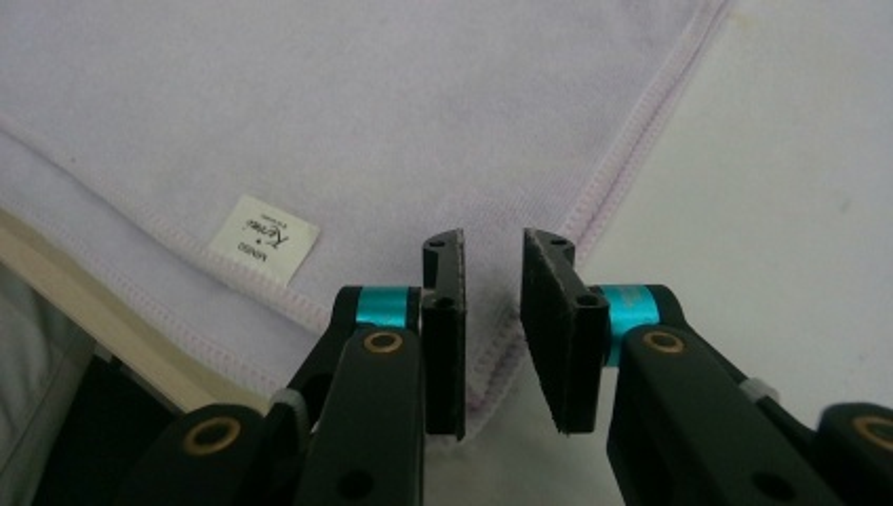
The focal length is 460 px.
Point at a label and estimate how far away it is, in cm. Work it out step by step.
Pixel: (264, 239)
Edges: (248, 269), (281, 210)
Apparent size = √((281 - 248)² + (269 - 210)²) = 68 px
True size ≈ 2.1 cm
Distance = focal length × true size / apparent size = 460 × 2.1 / 68 = 14.2 cm
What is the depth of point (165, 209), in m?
0.148
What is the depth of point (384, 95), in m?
0.165
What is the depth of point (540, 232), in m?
0.097
